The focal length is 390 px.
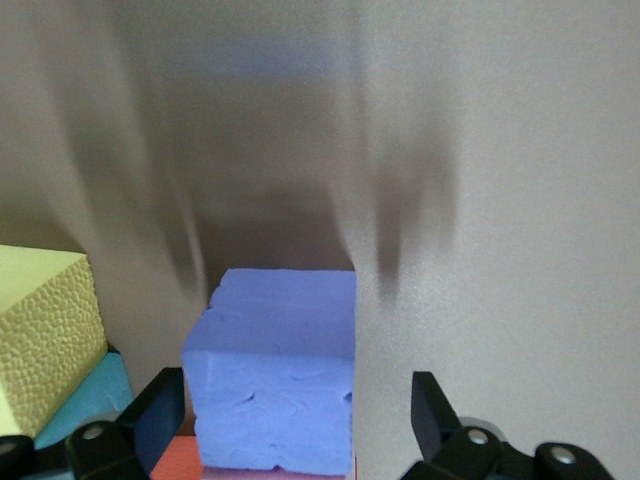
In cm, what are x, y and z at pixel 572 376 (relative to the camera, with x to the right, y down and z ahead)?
(12.5, 6.6, 19.3)

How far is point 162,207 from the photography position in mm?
169

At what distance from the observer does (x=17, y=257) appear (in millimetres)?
174

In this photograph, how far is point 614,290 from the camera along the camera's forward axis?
0.565ft

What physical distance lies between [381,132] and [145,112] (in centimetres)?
9.4

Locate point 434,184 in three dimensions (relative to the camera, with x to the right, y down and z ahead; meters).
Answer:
(0.045, -0.024, 0.158)

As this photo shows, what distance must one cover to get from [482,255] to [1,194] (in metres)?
0.215

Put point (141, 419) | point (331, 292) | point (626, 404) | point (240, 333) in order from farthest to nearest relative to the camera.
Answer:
point (626, 404) > point (331, 292) > point (240, 333) > point (141, 419)

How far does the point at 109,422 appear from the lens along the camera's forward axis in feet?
0.360

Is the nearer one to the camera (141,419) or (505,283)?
(141,419)

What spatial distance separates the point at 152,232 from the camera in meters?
0.174

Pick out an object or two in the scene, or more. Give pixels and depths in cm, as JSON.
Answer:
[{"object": "blue-purple block", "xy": [275, 371], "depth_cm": 12.8}]

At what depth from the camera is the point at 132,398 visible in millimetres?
219

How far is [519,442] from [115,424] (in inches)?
8.15

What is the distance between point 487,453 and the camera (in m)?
0.098

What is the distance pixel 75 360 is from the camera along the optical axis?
18.0 centimetres

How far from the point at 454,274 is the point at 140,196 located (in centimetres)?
14.3

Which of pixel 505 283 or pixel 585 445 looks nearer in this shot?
pixel 505 283
